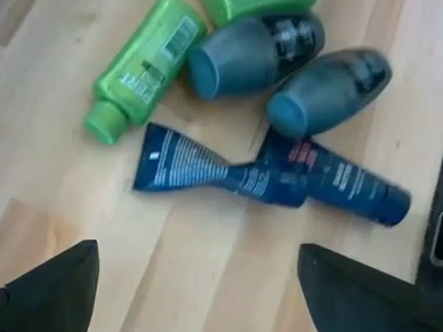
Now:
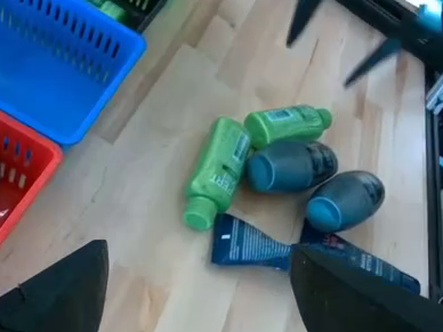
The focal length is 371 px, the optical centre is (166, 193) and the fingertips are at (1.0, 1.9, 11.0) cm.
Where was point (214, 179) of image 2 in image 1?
[125, 80]
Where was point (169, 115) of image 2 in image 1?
out of view
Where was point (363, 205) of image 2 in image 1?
[342, 103]
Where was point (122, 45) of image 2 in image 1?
out of view
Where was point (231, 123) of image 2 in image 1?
[175, 4]
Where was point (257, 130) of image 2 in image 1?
[217, 0]
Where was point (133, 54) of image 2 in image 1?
out of view
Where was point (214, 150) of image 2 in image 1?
[139, 42]
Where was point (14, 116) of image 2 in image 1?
out of view
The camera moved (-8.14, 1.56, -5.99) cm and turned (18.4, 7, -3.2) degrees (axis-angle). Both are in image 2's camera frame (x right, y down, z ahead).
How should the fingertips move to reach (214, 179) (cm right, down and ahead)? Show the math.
Match in image 1: (125, 80)
Lens distortion: small
Without the rotation = (125, 80) rotated by (-18.4, -7, 3.2) degrees = (84, 198)
Disparity in x = 84 - 214 = -130 px
Pixels from centre = 84 - 166 = -82 px
Depth = (focal length * move right - pixels from centre * move ahead) / disparity = (371 * (-8.14) - (-82) * (-5.99)) / (-130) = (-3019.94 - 491.18) / (-130) = -3511.12 / (-130) = 27.0 cm
Right of the camera = (x - centre x) * depth / focal length = (214 - 166) * 27.0 / 371 = 3.5 cm
Down from the camera = (y - centre y) * depth / focal length = (179 - 193) * 27.0 / 371 = -1.0 cm
From the fingertips = (right, down, depth) - fingertips = (3.5, -1.0, 27.0) - (1.0, 1.9, 11.0) = (2.5, -2.9, 16.0) cm
Would closing now pinch that exact spot? no
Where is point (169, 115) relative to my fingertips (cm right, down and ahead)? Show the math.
Match in image 1: out of view, so can't triangulate
Depth ~ 32.5 cm
Right of the camera = (x - centre x) * depth / focal length = (169 - 166) * 32.5 / 371 = 0.3 cm
Down from the camera = (y - centre y) * depth / focal length = (115 - 193) * 32.5 / 371 = -6.8 cm
From the fingertips = (right, down, depth) - fingertips = (0.3, -6.8, 32.5) - (1.0, 1.9, 11.0) = (-0.7, -8.7, 21.5) cm
Would closing now pinch that exact spot? no
